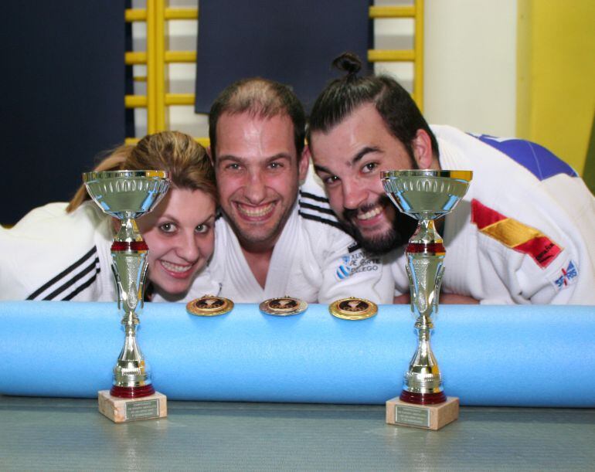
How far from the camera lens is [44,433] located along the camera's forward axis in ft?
4.00

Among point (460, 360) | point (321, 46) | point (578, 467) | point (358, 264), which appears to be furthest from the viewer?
point (321, 46)

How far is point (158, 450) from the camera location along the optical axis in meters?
1.12

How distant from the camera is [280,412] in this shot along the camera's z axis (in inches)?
53.4

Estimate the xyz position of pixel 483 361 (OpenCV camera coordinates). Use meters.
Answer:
(0.35, 0.24, 1.35)

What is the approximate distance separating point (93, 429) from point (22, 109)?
2.53 metres

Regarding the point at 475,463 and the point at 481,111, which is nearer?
the point at 475,463

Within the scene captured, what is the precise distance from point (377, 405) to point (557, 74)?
7.02 ft

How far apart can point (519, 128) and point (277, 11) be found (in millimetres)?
1214

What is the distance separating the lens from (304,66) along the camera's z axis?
10.7 ft

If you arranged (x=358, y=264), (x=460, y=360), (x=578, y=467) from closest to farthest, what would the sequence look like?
(x=578, y=467)
(x=460, y=360)
(x=358, y=264)

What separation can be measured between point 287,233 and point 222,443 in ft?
3.58

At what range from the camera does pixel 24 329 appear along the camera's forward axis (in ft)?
4.74

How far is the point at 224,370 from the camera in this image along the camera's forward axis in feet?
4.54

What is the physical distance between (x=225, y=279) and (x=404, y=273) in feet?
1.80

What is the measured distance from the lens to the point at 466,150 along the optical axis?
2.20m

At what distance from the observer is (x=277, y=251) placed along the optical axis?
2.20 m

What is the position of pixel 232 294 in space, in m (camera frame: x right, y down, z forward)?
(-0.20, 0.18, 2.25)

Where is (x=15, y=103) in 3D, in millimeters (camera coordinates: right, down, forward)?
(-1333, -623, 3406)

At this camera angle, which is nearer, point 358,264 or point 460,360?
point 460,360

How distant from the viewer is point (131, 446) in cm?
115

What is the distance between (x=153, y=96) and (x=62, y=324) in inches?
85.0
